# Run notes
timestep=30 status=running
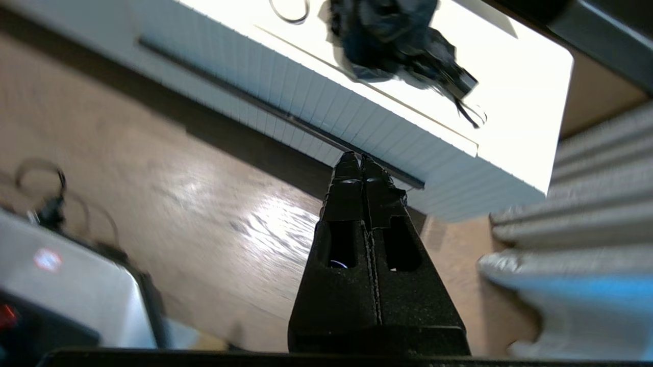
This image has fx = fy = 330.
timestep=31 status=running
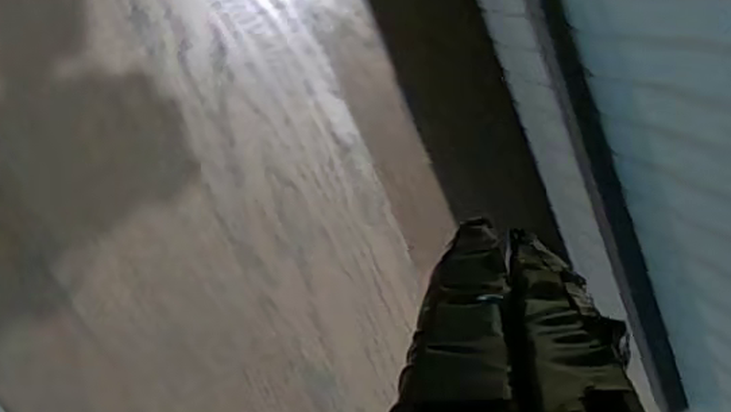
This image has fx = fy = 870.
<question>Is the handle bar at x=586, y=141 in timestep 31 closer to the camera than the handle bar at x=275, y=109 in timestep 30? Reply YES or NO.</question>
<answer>YES</answer>
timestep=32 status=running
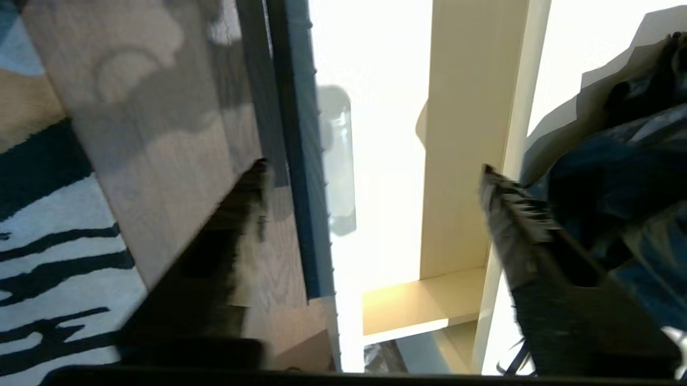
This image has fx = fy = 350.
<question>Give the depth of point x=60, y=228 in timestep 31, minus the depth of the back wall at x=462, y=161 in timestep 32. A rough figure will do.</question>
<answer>32 cm</answer>
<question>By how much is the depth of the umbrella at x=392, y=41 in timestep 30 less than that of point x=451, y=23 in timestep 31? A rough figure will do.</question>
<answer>25 cm</answer>
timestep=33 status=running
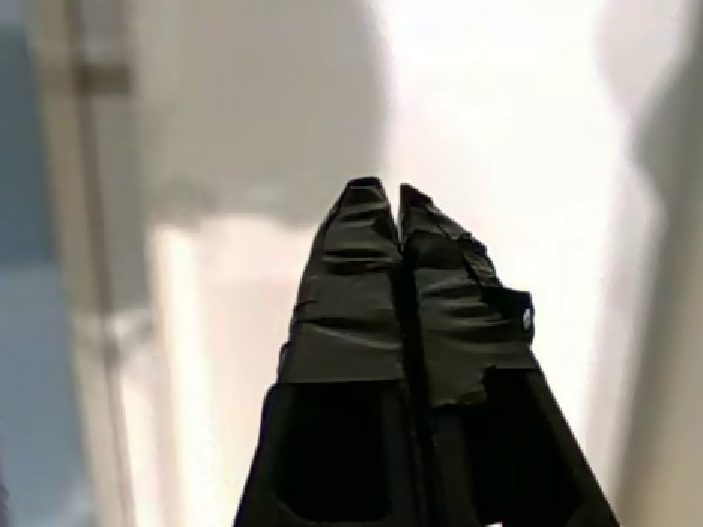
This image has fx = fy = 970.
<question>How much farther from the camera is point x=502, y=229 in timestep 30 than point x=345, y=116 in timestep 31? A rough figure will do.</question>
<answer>22 cm</answer>
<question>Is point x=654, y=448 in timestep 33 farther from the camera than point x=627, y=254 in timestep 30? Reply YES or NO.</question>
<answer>NO</answer>
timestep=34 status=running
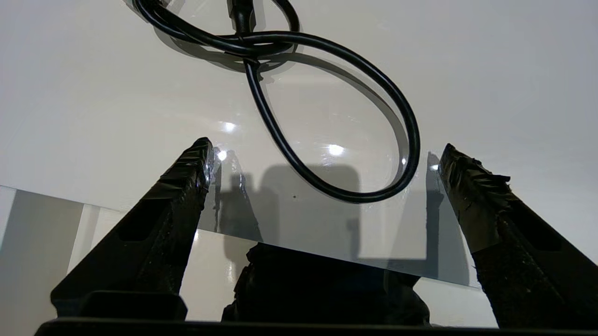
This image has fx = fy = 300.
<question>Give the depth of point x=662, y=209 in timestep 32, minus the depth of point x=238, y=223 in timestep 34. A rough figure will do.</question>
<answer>3 cm</answer>
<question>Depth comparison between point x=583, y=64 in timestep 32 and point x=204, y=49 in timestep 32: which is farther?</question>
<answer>point x=204, y=49 in timestep 32</answer>
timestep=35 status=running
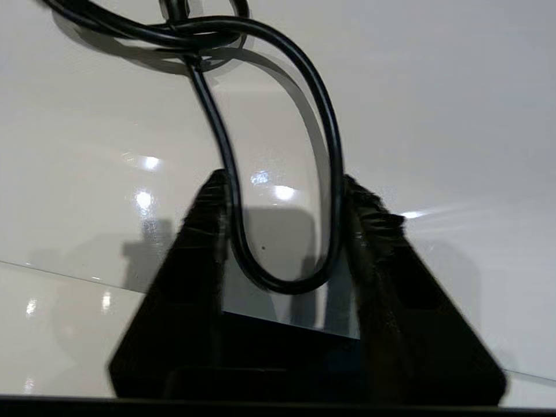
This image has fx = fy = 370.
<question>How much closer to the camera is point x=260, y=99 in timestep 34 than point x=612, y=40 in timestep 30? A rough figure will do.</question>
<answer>57 cm</answer>
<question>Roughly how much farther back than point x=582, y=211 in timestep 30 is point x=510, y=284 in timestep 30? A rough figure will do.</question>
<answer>around 15 cm</answer>
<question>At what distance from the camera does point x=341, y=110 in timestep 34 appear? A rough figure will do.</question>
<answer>around 13 cm</answer>
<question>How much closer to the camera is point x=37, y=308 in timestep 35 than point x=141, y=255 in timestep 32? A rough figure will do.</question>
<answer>41 cm</answer>
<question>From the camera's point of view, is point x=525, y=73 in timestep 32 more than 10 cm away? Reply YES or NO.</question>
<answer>YES</answer>
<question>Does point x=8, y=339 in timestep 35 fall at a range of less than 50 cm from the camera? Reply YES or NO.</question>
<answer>YES</answer>
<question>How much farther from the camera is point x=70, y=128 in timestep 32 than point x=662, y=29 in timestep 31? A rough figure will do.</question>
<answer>19 cm</answer>
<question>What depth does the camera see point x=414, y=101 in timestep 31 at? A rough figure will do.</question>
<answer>around 71 cm</answer>
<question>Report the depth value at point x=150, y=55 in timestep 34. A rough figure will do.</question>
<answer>around 14 cm</answer>
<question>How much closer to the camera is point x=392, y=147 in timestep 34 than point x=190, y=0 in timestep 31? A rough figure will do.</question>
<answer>53 cm</answer>
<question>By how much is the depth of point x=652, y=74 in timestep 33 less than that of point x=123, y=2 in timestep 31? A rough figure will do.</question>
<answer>35 cm</answer>
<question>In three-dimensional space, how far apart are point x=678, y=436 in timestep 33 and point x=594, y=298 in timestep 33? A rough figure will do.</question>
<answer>around 6 cm</answer>
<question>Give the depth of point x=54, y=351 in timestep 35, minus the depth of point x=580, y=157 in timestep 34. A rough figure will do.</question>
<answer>10 cm</answer>
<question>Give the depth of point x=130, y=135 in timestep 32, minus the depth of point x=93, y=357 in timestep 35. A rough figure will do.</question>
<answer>32 cm</answer>
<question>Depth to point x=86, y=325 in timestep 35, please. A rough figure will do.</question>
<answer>around 23 cm</answer>
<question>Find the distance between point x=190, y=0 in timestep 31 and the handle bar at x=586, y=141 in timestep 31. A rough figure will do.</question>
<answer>around 34 cm</answer>
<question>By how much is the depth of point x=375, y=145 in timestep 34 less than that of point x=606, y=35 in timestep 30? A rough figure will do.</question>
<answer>57 cm</answer>
